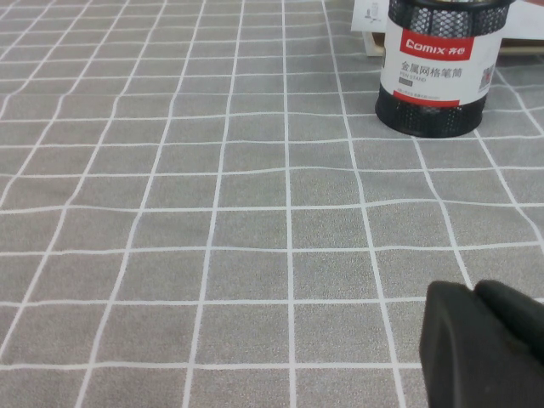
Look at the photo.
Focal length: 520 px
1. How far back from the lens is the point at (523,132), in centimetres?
~36.2 cm
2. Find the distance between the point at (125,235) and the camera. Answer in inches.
~12.7 in
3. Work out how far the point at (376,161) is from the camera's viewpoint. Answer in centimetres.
~35.3 cm
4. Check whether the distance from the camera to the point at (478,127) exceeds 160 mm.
Yes
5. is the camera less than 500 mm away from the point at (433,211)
Yes
